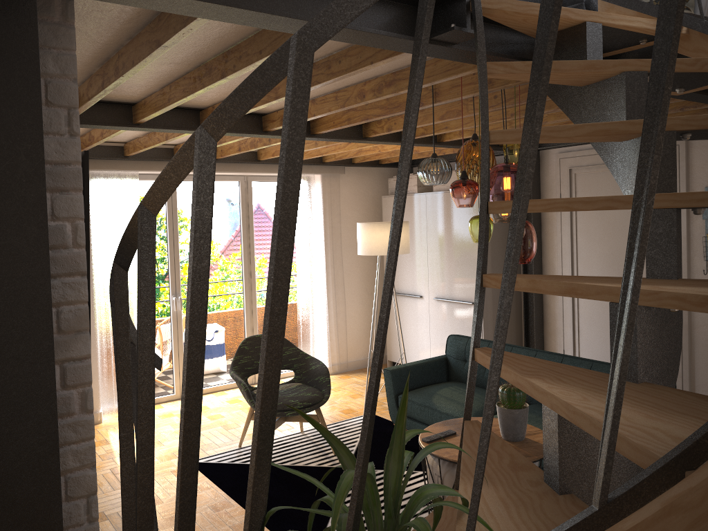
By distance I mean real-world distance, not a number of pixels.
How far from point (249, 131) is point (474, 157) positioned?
1.69 meters

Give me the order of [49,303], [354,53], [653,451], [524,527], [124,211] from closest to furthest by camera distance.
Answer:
[653,451]
[524,527]
[49,303]
[354,53]
[124,211]

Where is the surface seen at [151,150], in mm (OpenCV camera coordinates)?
(-1862, -817, 5620)

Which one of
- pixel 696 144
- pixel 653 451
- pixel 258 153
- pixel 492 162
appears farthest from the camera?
pixel 258 153

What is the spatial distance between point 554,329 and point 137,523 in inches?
201

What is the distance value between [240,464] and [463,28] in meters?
3.56

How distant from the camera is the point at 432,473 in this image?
9.89 feet

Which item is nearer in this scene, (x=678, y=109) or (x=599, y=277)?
(x=599, y=277)

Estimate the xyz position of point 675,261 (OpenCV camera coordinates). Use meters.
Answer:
(0.84, 0.06, 1.61)

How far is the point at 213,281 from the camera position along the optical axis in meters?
6.35

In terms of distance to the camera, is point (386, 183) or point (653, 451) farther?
point (386, 183)

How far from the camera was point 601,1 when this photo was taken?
8.98 feet

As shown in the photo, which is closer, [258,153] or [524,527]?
[524,527]

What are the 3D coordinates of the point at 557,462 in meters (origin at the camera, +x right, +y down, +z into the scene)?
(0.46, 0.51, 1.40)

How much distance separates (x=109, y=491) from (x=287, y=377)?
2.94 metres

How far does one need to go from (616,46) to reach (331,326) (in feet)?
16.0

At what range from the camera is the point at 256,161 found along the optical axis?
623 cm

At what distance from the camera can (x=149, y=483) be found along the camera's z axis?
1394 millimetres

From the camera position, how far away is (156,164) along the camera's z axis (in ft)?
18.6

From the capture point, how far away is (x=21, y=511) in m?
1.40

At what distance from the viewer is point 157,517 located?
145 inches

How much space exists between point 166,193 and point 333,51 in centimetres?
168

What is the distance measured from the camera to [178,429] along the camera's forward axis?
207 inches
